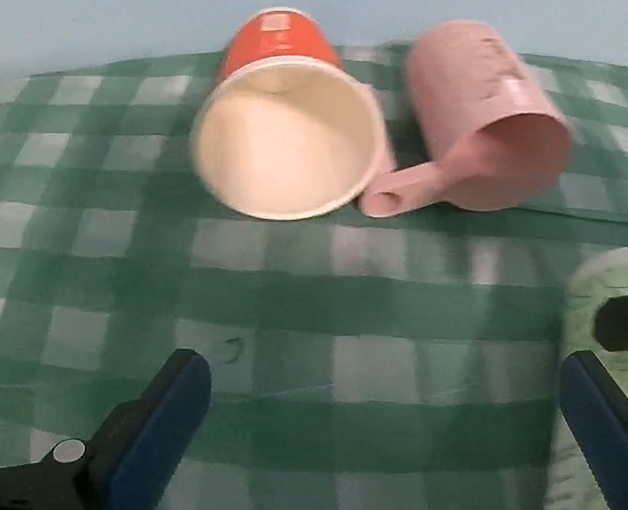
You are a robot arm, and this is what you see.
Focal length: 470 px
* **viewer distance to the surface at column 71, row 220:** 24 cm
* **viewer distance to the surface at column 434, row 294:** 22 cm
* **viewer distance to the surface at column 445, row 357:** 20 cm
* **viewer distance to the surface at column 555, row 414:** 19 cm
